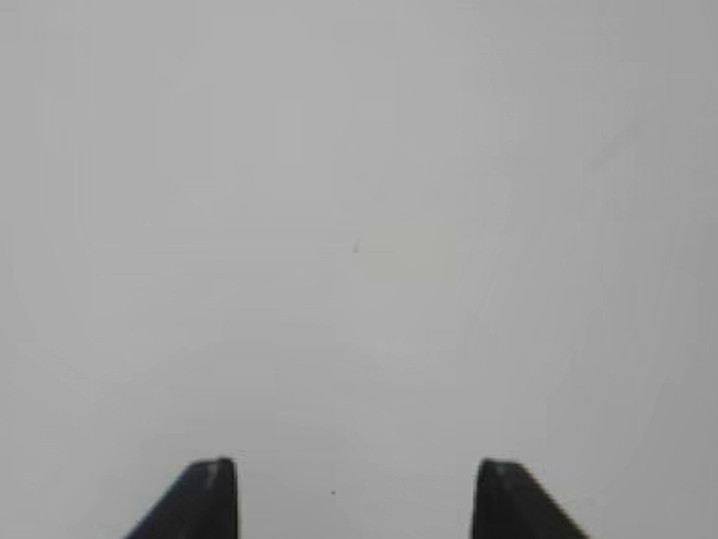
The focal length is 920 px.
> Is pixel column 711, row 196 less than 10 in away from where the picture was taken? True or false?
False
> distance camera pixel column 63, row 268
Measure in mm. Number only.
441
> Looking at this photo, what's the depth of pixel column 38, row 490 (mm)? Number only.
364
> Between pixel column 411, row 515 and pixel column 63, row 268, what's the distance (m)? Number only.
0.204
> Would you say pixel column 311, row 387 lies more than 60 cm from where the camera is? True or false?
False
